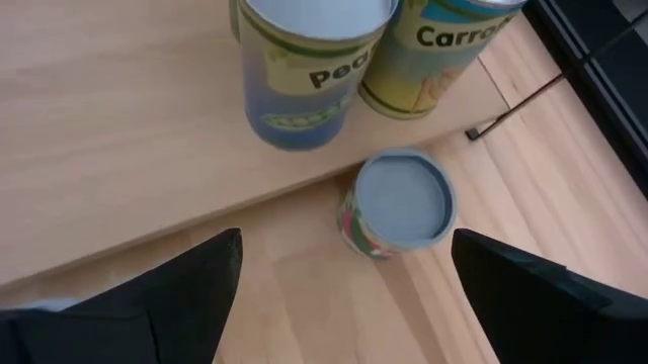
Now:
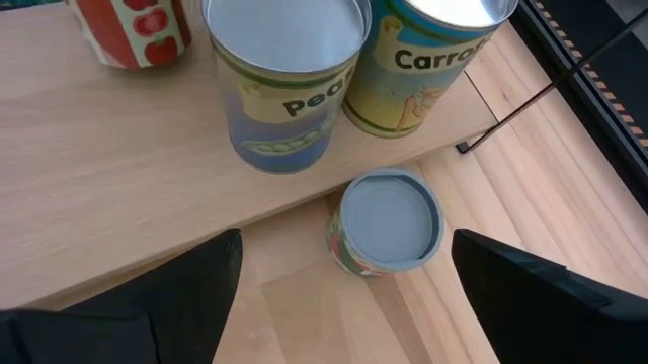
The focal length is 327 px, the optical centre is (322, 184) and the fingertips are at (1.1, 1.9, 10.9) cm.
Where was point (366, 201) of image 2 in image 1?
[380, 181]
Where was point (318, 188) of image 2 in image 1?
[331, 167]
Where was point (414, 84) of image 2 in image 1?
[434, 62]
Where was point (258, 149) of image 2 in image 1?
[276, 123]
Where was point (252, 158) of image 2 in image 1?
[268, 134]
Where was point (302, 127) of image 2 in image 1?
[323, 101]
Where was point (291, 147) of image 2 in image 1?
[309, 122]
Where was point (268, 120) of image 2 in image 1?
[291, 92]
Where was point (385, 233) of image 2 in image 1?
[398, 212]
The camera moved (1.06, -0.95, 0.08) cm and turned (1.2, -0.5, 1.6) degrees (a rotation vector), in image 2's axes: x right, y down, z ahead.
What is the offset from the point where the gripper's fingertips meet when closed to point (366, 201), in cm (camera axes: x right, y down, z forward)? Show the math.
Match in image 1: (380, 181)
Lens distortion: small
With the camera's turn undone = (380, 181) rotated by (-1.2, 0.5, -1.6) degrees = (383, 186)
Shift in x = 383 - 366 = 17 px
Pixels from centre = 383 - 322 = 61 px
Depth = (focal length × move right - pixels from centre × move ahead) / shift = (327 × 1.06 - 61 × 0.08) / 17 = (346.62 - 4.88) / 17 = 341.74 / 17 = 20.1 cm
Right of the camera = (x - centre x) × depth / focal length = (366 - 322) × 20.1 / 327 = 2.7 cm
Down from the camera = (y - centre y) × depth / focal length = (201 - 184) × 20.1 / 327 = 1.0 cm
From the fingertips = (right, down, depth) - fingertips = (2.7, 1.0, 20.1) - (1.1, 1.9, 10.9) = (1.6, -0.9, 9.2) cm
Would the fingertips close on that exact spot? no
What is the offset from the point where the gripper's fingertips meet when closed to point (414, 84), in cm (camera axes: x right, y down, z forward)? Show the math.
Match in image 1: (434, 62)
Lens distortion: small
With the camera's turn undone = (434, 62) rotated by (-1.2, 0.5, -1.6) degrees = (433, 66)
Shift in x = 433 - 414 = 19 px
Pixels from centre = 433 - 322 = 111 px
Depth = (focal length × move right - pixels from centre × move ahead) / shift = (327 × 1.06 - 111 × 0.08) / 19 = (346.62 - 8.88) / 19 = 337.74 / 19 = 17.8 cm
Right of the camera = (x - centre x) × depth / focal length = (414 - 322) × 17.8 / 327 = 5.0 cm
Down from the camera = (y - centre y) × depth / focal length = (84 - 184) × 17.8 / 327 = -5.4 cm
From the fingertips = (right, down, depth) - fingertips = (5.0, -5.4, 17.8) - (1.1, 1.9, 10.9) = (3.9, -7.3, 6.9) cm
Would the fingertips close on that exact spot? no
